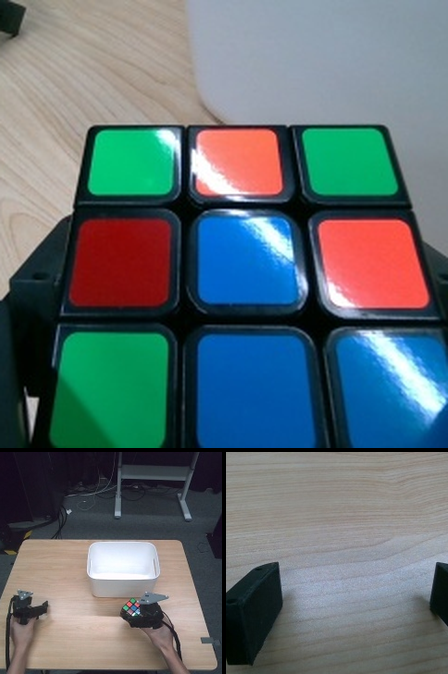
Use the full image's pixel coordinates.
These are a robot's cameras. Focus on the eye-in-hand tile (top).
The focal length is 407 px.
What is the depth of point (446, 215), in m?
0.145
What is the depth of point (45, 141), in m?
0.256
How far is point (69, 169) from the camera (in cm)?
24.0
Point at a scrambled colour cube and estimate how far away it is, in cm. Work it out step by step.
Pixel: (243, 280)
Edges: (62, 286), (434, 286)
Size in pixels = 434 - 62 = 372 px
Physical size ≈ 6.0 cm
Depth = focal length * physical size / size in pixels = 407 * 6.0 / 372 = 6.6 cm
